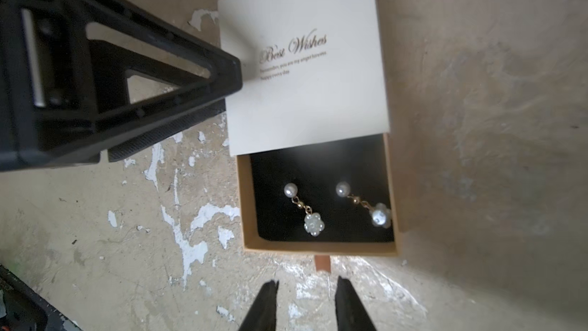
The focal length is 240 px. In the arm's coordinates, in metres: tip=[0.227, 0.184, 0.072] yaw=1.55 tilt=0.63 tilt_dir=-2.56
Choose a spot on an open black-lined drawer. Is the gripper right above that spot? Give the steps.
Open black-lined drawer: at (319, 247)
Going straight down, the gripper lands at: (343, 247)
Gap right in the image ≈ -0.007 m
Gap up in the image ≈ 0.007 m
Image right, in the arm's axes = (cos(yaw), sin(yaw)) = (cos(1.55), sin(1.55)) = (0.021, 1.000)
Image up, in the arm's axes = (-sin(yaw), cos(yaw)) = (-1.000, 0.021)
Move = gap right × image right + gap up × image up = -0.007 × (0.021, 1.000) + 0.007 × (-1.000, 0.021) = (-0.007, -0.007) m
New position = tip + move = (0.227, 0.184) + (-0.007, -0.007) = (0.220, 0.177) m
Distance to move = √((-0.007)² + (-0.007)²) = 0.010 m
Lined up (within 0.02 m)? 0.010 < 0.02, so yes
